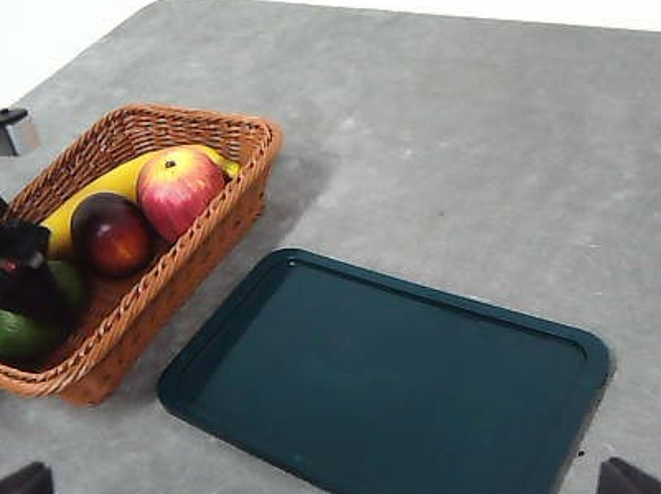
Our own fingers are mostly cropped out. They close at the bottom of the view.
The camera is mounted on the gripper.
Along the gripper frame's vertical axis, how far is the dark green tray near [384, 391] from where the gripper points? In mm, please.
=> 150 mm down
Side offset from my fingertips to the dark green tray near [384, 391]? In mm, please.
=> 38 mm right
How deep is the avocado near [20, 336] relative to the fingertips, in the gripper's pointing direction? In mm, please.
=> 371 mm
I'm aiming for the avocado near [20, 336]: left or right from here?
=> left
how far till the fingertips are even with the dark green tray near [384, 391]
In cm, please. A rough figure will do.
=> 32 cm
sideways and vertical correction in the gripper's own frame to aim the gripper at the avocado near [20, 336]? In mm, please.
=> 211 mm left, then 135 mm down
